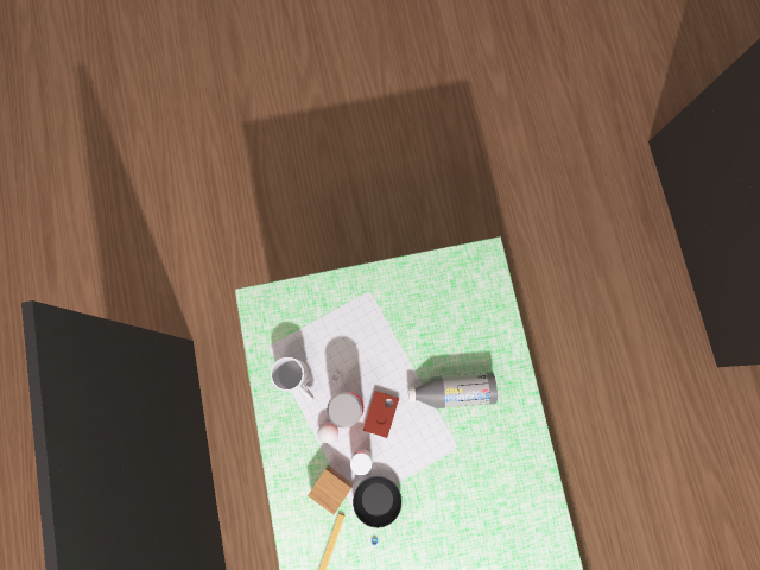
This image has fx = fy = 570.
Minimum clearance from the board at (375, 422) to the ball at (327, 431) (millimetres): 49
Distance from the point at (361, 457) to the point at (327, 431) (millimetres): 87
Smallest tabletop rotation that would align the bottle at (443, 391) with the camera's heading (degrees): 87
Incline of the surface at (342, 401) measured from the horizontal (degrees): 1
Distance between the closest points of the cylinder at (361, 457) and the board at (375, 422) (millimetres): 35
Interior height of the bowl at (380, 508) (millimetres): 23
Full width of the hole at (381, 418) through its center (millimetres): 23
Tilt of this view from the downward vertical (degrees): 10
